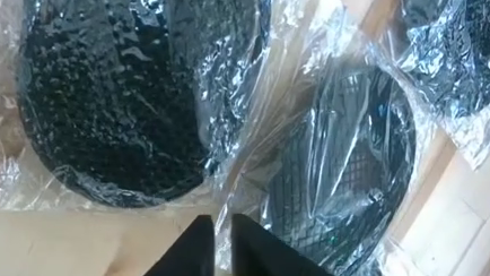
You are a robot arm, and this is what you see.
1. What's the sideways correction so the jaws line up with the dark disc near (143, 36)? Reply in plain English.
I'd say 25mm left.
2. Determine if the end effector, advanced 33mm along its pointing direction, would still be short of the dark disc near (143, 36). Write 1 for yes and 0 for no.
0
3. How much higher or lower than the tool line is the dark disc near (143, 36), as seen by the wrist camera? Reply in plain English.
Offset is 54mm up.
